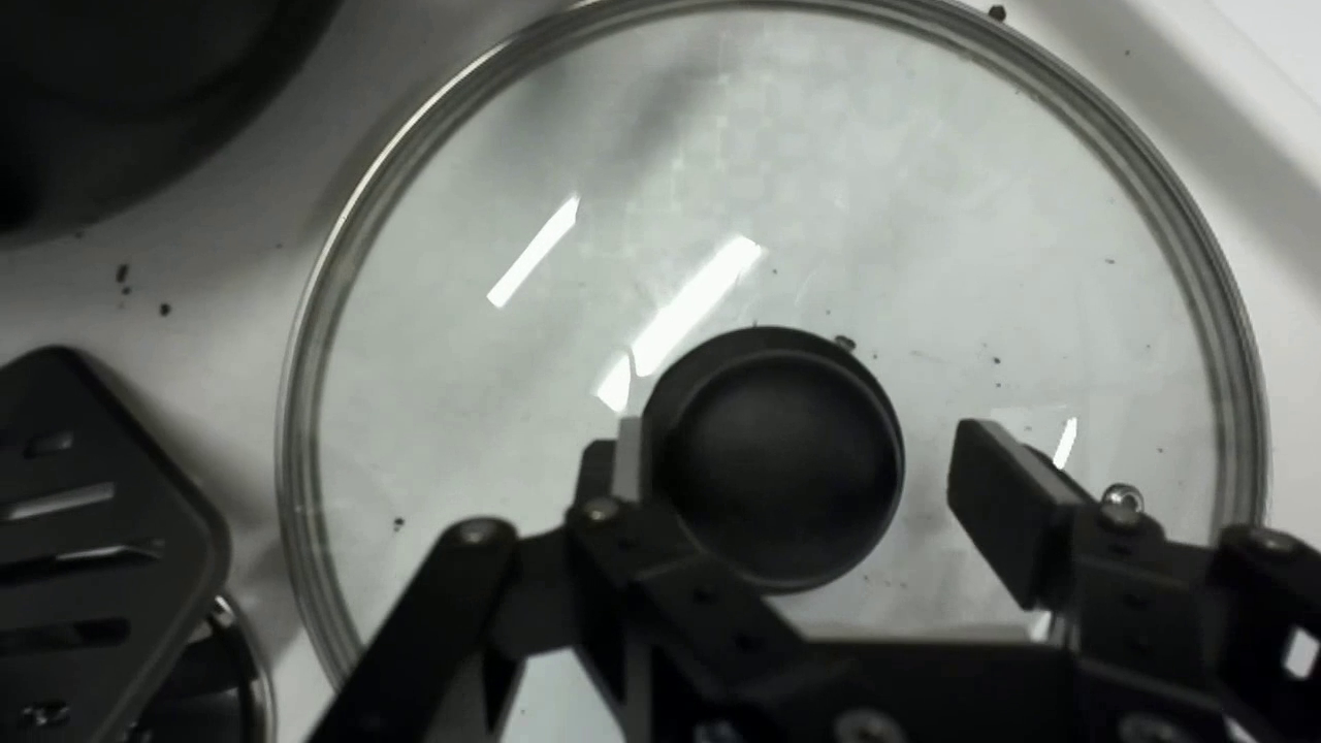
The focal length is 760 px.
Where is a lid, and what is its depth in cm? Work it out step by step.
Position in the image: (699, 168)
Endpoints: (290, 354), (1229, 278)
Size in pixels = √((1229 - 290)² + (354 - 278)²) = 942 px
Physical size ≈ 25.1 cm
Depth = focal length · physical size / size in pixels = 760 · 25.1 / 942 = 20.3 cm
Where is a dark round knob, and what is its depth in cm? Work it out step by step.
Position in the image: (768, 406)
Endpoints: (688, 355), (869, 550)
Size in pixels = √((869 - 688)² + (550 - 355)²) = 266 px
Physical size ≈ 6.0 cm
Depth = focal length · physical size / size in pixels = 760 · 6.0 / 266 = 17.1 cm
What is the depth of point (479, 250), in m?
0.21
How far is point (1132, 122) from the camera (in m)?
0.20
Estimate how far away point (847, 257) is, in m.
0.21
